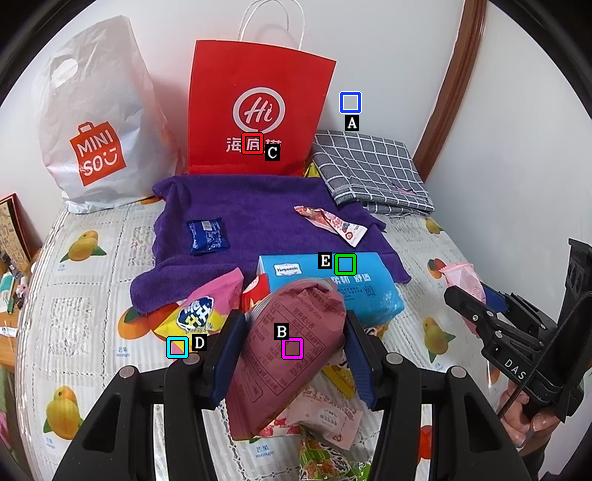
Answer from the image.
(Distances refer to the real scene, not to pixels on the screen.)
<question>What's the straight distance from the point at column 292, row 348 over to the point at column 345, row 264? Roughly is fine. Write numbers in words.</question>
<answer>eighteen centimetres</answer>
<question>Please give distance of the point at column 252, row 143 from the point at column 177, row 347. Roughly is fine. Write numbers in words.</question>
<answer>thirty-three centimetres</answer>
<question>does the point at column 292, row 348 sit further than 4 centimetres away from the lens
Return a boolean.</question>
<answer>true</answer>
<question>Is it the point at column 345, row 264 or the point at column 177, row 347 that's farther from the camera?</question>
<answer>the point at column 345, row 264</answer>
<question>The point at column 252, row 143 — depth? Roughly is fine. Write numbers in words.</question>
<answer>thirty-five centimetres</answer>
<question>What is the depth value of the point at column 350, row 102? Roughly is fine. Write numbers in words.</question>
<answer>forty-six centimetres</answer>
